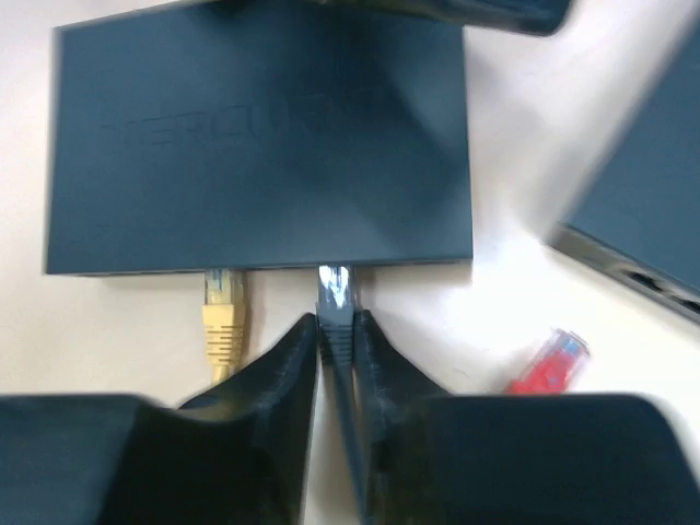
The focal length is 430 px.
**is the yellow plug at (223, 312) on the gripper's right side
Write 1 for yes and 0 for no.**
0

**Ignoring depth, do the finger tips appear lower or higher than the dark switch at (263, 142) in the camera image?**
In the camera image, the finger tips appear lower than the dark switch at (263, 142).

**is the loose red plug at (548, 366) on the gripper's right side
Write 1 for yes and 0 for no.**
1

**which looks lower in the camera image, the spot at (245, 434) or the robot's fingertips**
In the camera image, the spot at (245, 434) appears lower than the robot's fingertips.

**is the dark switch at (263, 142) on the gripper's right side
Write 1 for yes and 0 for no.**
0

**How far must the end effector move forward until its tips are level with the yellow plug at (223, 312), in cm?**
Roughly 0.6 cm ahead of the tips.

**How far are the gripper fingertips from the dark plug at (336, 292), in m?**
The gap is 0.012 m.

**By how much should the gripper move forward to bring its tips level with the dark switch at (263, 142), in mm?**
43 mm along the approach axis.

